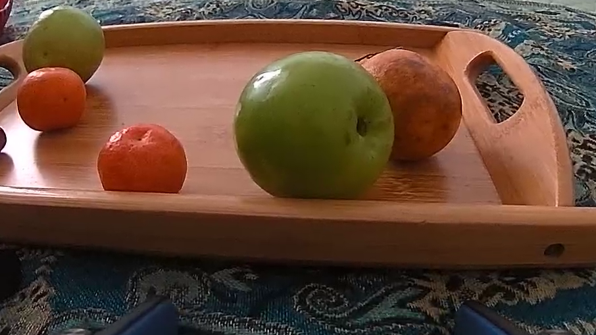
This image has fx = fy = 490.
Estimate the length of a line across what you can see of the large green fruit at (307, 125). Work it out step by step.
True span ≈ 5.8 cm
Endpoints: (234, 125), (393, 125)
Span in pixels = 393 - 234 = 159 px
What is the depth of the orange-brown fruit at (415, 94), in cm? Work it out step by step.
True span ≈ 4.8 cm
Endpoints: (401, 48), (434, 154)
Span in pixels = √((434 - 401)² + (154 - 48)²) = 111 px
Distance = focal length · true span / span in pixels = 490 · 4.8 / 111 = 21.2 cm
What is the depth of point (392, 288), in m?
0.166
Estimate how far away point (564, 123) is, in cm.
27.3
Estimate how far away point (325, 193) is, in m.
0.172
